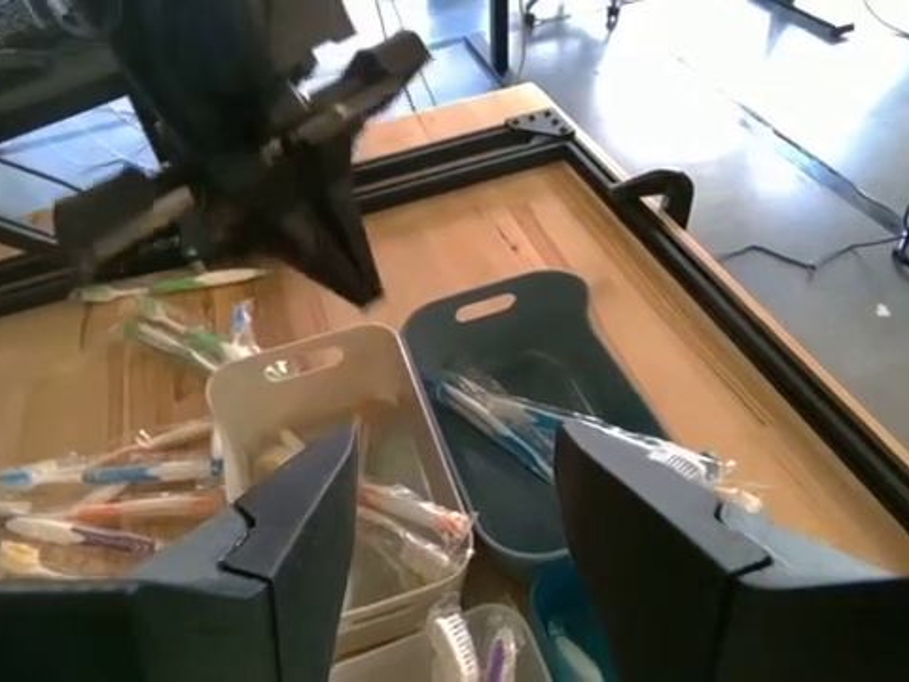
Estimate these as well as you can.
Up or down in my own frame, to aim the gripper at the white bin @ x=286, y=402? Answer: Down.
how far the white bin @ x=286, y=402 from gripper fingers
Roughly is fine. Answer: 36 centimetres.
